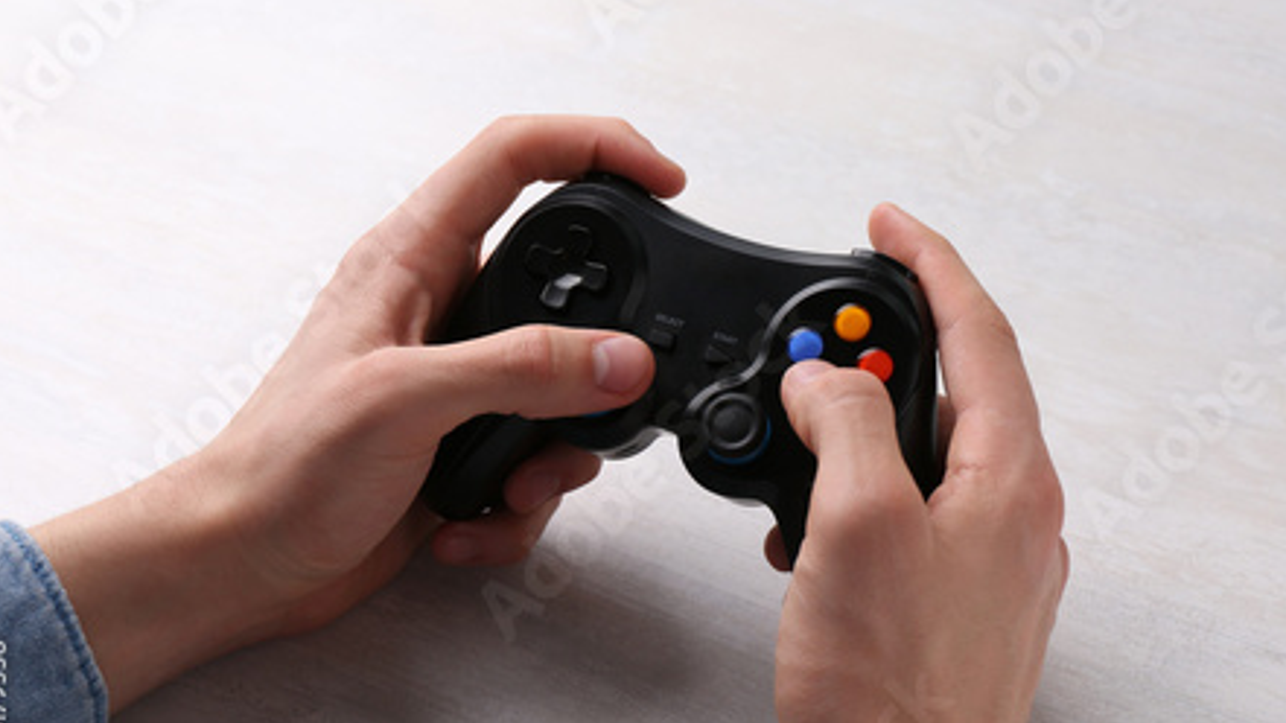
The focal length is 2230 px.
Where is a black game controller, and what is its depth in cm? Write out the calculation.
Pixel: (692, 345)
Edge pixels: (441, 333), (931, 357)
Apparent span = √((931 - 441)² + (357 - 333)²) = 491 px
Physical span ≈ 14.3 cm
Depth = focal length · physical span / apparent span = 2230 · 14.3 / 491 = 64.9 cm
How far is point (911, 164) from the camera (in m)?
0.789
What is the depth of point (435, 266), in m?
0.683
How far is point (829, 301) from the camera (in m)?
0.642
